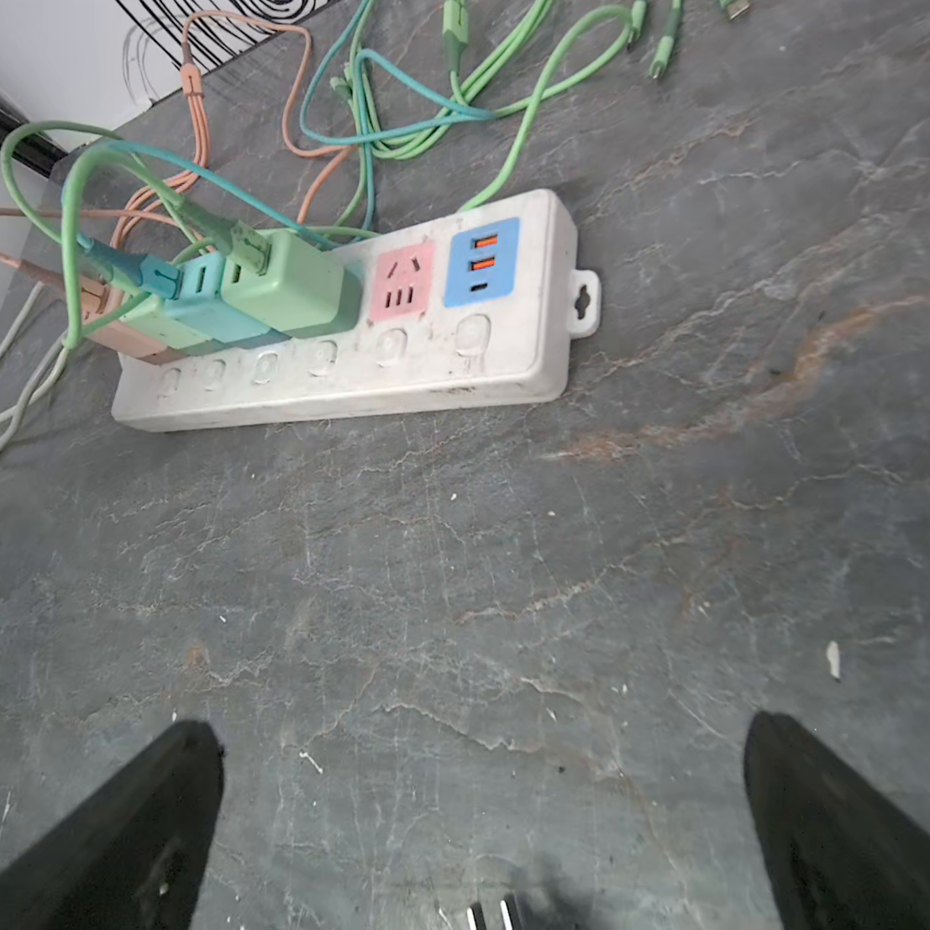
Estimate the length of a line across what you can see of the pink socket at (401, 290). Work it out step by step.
True size ≈ 3.3 cm
Edges: (398, 318), (406, 246)
Size in pixels = √((406 − 398)² + (318 − 246)²) = 72 px
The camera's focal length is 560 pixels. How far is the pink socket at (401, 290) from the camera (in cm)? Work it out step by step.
Distance = focal length × true size / size in pixels = 560 × 3.3 / 72 = 25.7 cm
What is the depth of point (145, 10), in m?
0.519
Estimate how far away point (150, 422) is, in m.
0.350
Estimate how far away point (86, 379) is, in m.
0.457
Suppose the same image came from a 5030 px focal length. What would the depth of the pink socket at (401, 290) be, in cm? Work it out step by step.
Distance = focal length × true size / size in pixels = 5030 × 3.3 / 72 = 230.5 cm
